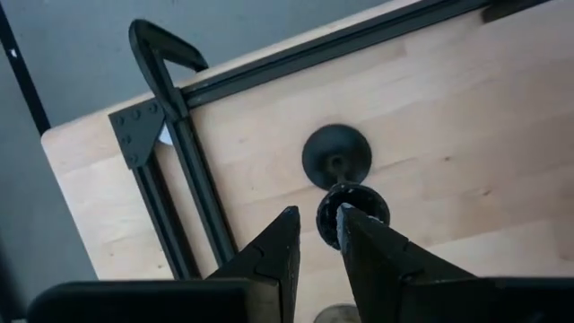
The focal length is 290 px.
to point at the black frame rail at (158, 46) how must the gripper move in left right and up down
Measure in centimeters. Tell me briefly.
=> I'd say 12.9 centimetres left and 6.7 centimetres up.
Forward gap along the approach axis between gripper tips and the black frame rail at (158, 46)? Measure in centimeters. Tell me briefly.
=> Roughly 18.3 centimetres ahead of the tips.
